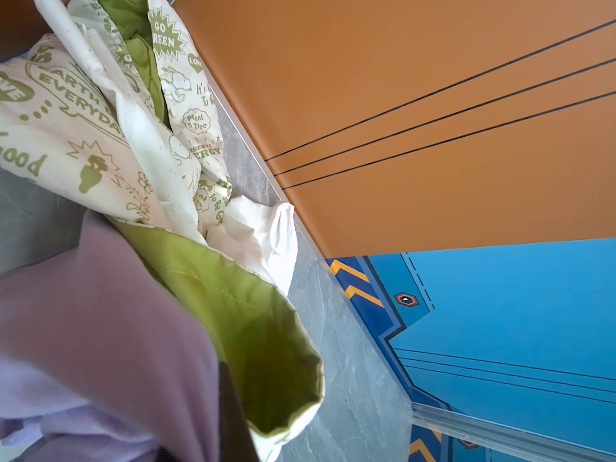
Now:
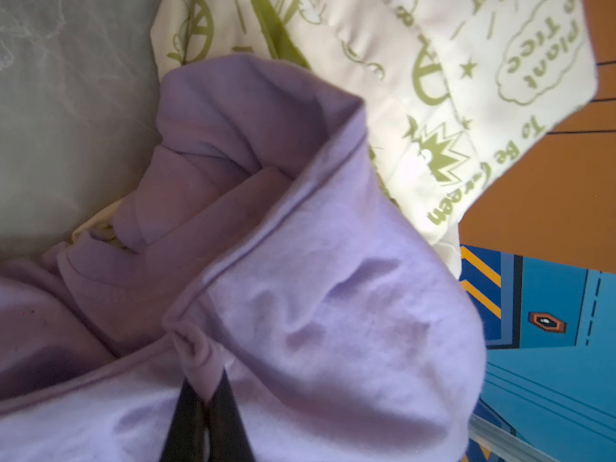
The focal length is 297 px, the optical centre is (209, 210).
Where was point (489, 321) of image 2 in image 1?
[379, 312]
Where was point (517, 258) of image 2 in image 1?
[365, 257]
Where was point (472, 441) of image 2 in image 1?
[425, 428]
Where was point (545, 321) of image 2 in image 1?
[405, 299]
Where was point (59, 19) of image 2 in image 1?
out of view
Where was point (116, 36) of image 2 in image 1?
[16, 200]
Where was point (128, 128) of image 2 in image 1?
[31, 244]
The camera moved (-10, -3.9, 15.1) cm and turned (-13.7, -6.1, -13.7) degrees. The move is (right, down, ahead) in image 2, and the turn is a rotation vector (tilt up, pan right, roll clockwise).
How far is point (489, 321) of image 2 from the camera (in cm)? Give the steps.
Match in image 1: (379, 312)
Lens distortion: small, but non-square pixels can throw off triangulation
Estimated depth ≈ 59.0 cm
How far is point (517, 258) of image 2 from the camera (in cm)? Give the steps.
Match in image 1: (365, 257)
Lens distortion: small
Without the rotation = (365, 257) rotated by (13.7, 6.1, 13.7) degrees = (395, 228)
Shift in x = 395 - 517 = -122 px
Pixels from centre = 395 - 209 = 186 px
Depth = (focal length × move right - pixels from centre × move ahead) / shift = (297 × (-10) - 186 × 15.1) / (-122) = (-2970 - 2808.6) / (-122) = -5778.6 / (-122) = 47.4 cm
